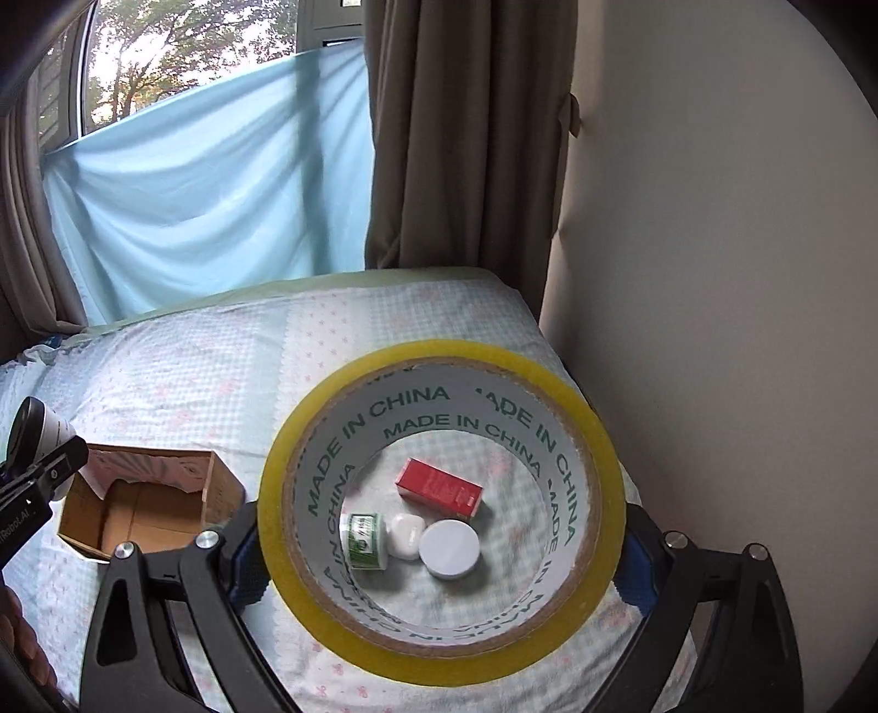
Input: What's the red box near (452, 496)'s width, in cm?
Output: approx. 4.7 cm
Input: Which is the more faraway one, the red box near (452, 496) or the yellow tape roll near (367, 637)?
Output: the red box
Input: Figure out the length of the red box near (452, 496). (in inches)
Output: approx. 4.0 in
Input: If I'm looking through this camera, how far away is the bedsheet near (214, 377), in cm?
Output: approx. 53.1 cm
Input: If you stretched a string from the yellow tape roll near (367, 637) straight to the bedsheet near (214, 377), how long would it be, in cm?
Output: approx. 62.6 cm
